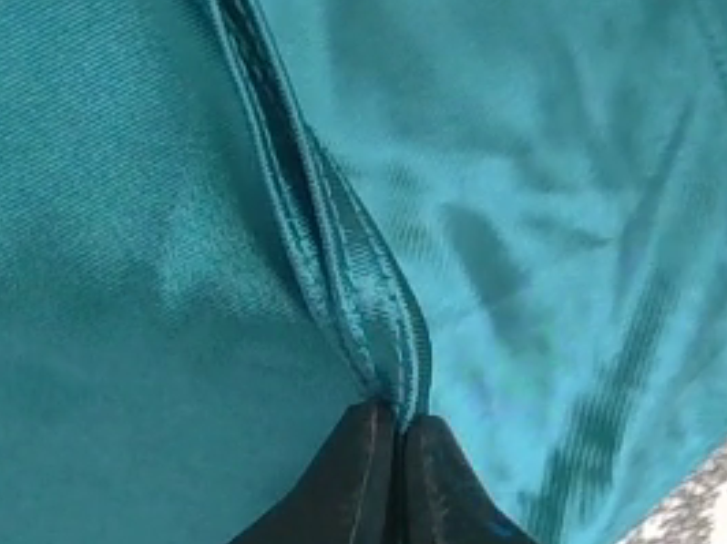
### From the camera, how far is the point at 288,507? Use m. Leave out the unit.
0.104

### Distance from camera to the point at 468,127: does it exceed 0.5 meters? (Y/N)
N.

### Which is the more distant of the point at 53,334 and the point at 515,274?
point at 515,274

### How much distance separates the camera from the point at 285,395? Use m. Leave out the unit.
0.185

